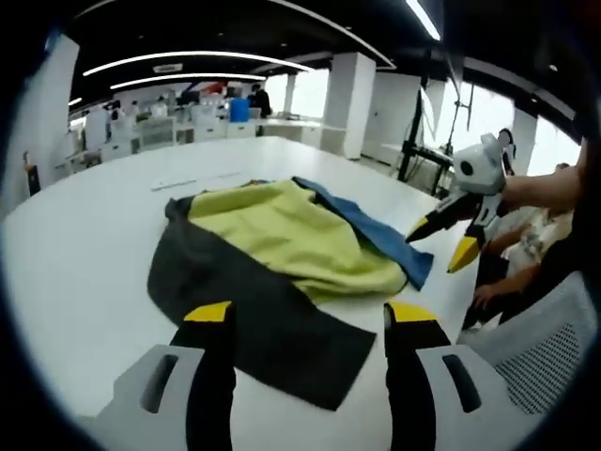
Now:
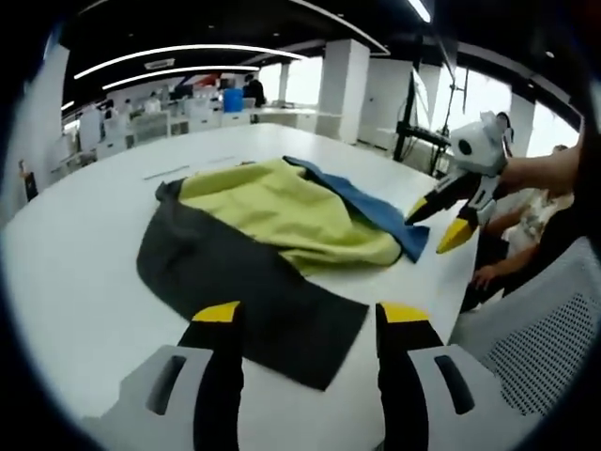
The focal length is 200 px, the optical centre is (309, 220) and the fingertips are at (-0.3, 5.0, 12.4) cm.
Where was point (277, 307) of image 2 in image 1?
[291, 335]
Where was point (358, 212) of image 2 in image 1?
[366, 239]
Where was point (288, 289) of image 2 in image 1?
[301, 319]
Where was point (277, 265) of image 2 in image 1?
[289, 294]
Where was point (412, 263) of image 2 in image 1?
[417, 291]
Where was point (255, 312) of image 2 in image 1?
[268, 337]
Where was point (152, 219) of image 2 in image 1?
[162, 238]
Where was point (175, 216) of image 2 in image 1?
[185, 236]
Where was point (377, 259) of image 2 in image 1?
[384, 289]
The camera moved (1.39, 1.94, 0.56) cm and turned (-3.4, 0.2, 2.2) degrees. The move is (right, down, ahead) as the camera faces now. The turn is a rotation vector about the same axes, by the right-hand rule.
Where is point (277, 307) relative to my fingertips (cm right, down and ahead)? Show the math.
Same point in image 1: (291, 335)
Lens distortion: large, but it mostly cancels out here
Without the rotation = (291, 335) rotated by (3.4, -0.2, -2.2) degrees = (295, 320)
Disparity in x = 295 - 277 = 18 px
Pixels from centre = 295 - 309 = -14 px
Depth = (focal length * move right - pixels from centre * move ahead) / disparity = (200 * 1.39 - (-14) * 0.56) / 18 = (278 - (-7.84)) / 18 = 285.84 / 18 = 15.9 cm
Right of the camera ≈ -2.7 cm
Down from the camera ≈ 7.5 cm
From the fingertips = (right, down, depth) - fingertips = (-2.7, 7.5, 15.9) - (-0.3, 5.0, 12.4) = (-2.4, 2.5, 3.5) cm
Would closing now pinch that exact spot? no
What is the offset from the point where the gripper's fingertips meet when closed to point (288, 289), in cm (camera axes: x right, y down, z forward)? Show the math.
Same point in image 1: (301, 319)
Lens distortion: small
Without the rotation = (301, 319) rotated by (3.4, -0.2, -2.2) degrees = (304, 305)
Disparity in x = 304 - 288 = 16 px
Pixels from centre = 304 - 309 = -5 px
Depth = (focal length * move right - pixels from centre * move ahead) / disparity = (200 * 1.39 - (-5) * 0.56) / 16 = (278 - (-2.8)) / 16 = 280.8 / 16 = 17.6 cm
Right of the camera ≈ -1.9 cm
Down from the camera ≈ 6.4 cm
From the fingertips = (right, down, depth) - fingertips = (-1.9, 6.4, 17.6) - (-0.3, 5.0, 12.4) = (-1.6, 1.4, 5.2) cm
Would closing now pinch that exact spot? no
